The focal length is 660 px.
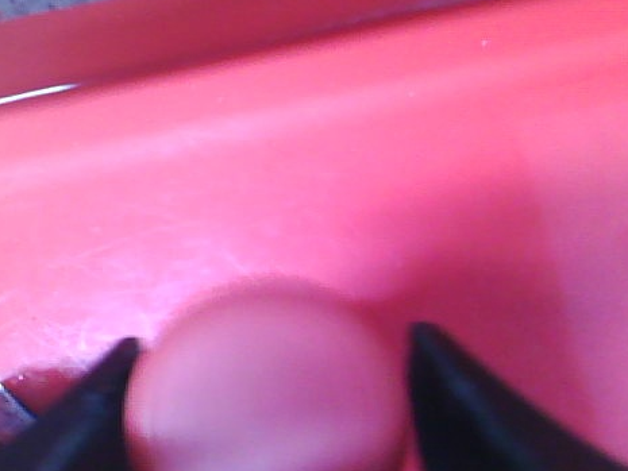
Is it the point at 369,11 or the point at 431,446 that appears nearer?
the point at 431,446

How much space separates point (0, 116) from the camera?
0.173 meters

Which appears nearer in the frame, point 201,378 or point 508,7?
point 201,378

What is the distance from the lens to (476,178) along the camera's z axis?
170 millimetres

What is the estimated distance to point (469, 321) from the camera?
6.46 inches

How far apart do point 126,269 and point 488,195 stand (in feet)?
0.305

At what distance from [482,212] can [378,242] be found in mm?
27

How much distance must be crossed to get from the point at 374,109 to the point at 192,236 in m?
0.057

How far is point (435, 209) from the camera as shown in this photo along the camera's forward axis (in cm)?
16.8

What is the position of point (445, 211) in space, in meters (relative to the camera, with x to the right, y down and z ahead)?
(0.033, -0.006, 0.168)

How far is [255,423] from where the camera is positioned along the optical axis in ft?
0.266

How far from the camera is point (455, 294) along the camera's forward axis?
0.165 meters

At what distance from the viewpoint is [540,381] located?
162mm

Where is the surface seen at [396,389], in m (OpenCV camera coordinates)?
(0.011, 0.020, 0.089)

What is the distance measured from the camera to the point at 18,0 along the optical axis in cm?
12.7

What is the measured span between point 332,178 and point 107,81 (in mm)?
66

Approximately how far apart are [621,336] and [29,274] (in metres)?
0.145

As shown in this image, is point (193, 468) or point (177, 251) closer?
point (193, 468)

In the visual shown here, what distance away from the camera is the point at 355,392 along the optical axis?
0.084m

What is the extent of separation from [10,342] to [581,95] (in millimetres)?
157

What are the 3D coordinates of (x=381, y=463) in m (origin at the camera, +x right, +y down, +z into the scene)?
(0.008, 0.028, 0.084)
